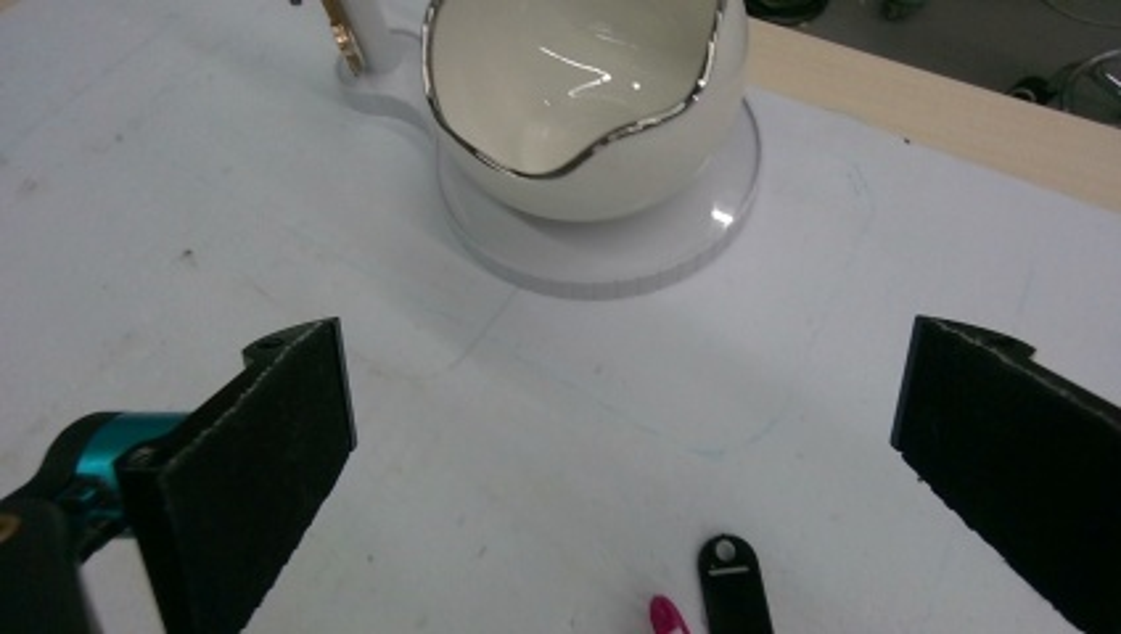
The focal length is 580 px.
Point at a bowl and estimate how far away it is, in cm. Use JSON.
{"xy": [582, 106], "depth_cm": 29.4}
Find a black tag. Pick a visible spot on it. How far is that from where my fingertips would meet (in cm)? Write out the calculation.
Where the fingertips would meet: at (605, 360), depth ≈ 11.2 cm
Black tag: at (733, 582), depth ≈ 20.5 cm
Ahead = object depth - fingertip depth = 20.5 - 11.2 = 9.3 cm
Right of the fingertips ≈ 5.4 cm
Down from the fingertips ≈ 8.7 cm
Straight-line distance = √(ahead² + right² + down²) = √(9.3² + 5.4² + 8.7²) = 13.8 cm
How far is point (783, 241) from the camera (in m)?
0.274
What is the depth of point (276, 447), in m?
0.072
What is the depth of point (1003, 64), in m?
1.166
